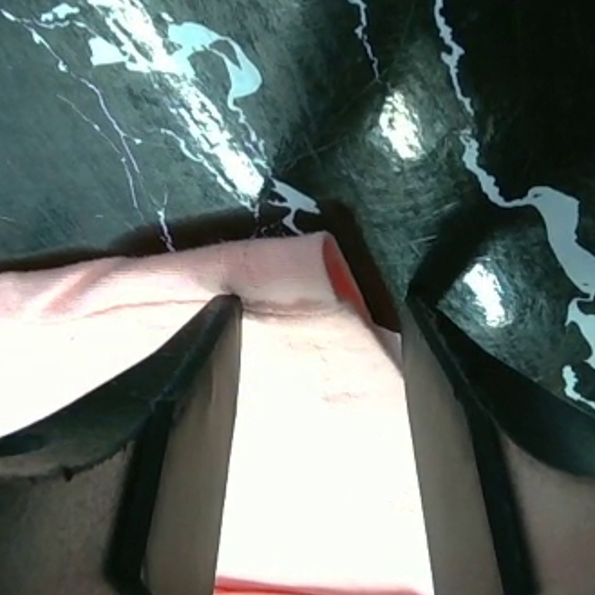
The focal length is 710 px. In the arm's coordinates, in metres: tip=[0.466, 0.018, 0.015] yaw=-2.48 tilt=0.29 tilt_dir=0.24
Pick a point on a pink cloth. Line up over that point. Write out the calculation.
Pink cloth: at (322, 543)
Going straight down, the gripper lands at: (319, 307)
Offset right in the picture ≈ -0.004 m
Offset up in the picture ≈ -0.142 m
Picture right, in the arm's axes = (cos(yaw), sin(yaw)) = (cos(-2.48), sin(-2.48)) = (-0.789, -0.614)
Picture up, in the arm's axes = (-sin(yaw), cos(yaw)) = (0.614, -0.789)
Move = offset right × picture right + offset up × picture up = -0.004 × (-0.789, -0.614) + (-0.142) × (0.614, -0.789) = (-0.084, 0.114) m
New position = tip + move = (0.466, 0.018) + (-0.084, 0.114) = (0.382, 0.132) m
Length of the move = √((-0.084)² + 0.114²) = 0.142 m
Lined up before moving (within 0.02 m)? 0.142 ≥ 0.02, so no
